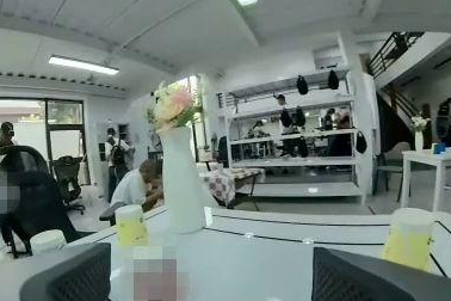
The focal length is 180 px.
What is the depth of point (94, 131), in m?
3.740
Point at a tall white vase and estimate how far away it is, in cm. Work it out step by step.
Pixel: (181, 184)
Opposite edges: (164, 183), (198, 177)
Size in pixels = sqrt((198 - 164)^2 + (183 - 177)^2) = 35 px
Real size ≈ 7.8 cm
Distance from the camera = focal length * real size / size in pixels = 180 * 7.8 / 35 = 40.1 cm
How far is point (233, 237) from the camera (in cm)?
35.1
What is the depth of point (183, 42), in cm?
287.5
